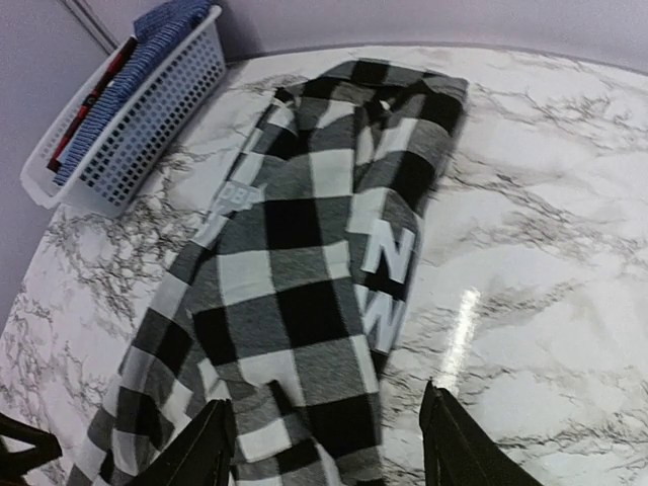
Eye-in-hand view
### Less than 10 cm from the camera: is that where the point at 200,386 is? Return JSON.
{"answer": false}

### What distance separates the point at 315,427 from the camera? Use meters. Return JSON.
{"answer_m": 0.196}

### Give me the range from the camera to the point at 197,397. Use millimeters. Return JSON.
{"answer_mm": 236}

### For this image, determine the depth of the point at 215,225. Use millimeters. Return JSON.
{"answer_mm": 309}

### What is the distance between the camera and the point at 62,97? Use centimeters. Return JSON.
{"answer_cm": 52.8}

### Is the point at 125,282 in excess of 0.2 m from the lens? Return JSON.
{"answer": true}

